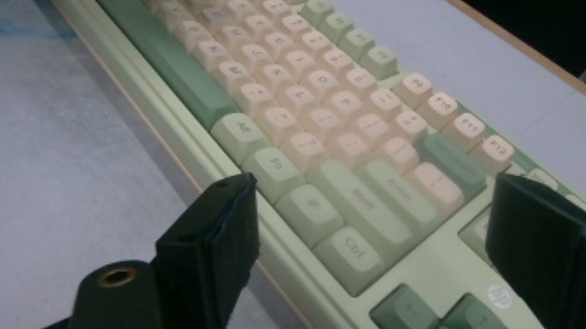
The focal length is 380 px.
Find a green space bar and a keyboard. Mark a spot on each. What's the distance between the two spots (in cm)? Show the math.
Green space bar: at (204, 96), depth: about 16.6 cm
Keyboard: at (273, 94), depth: about 18.6 cm
Offset in the image plane: about 2.8 cm
Depth offset = 18.6 - 16.6 = 2.0 cm
Total distance = sqrt(offset in the image plane^2 + depth offset^2) = sqrt(2.8^2 + 2.0^2) = 3.4 cm
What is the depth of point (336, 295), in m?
0.132
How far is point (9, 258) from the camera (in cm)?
12.8
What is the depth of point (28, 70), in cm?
18.4
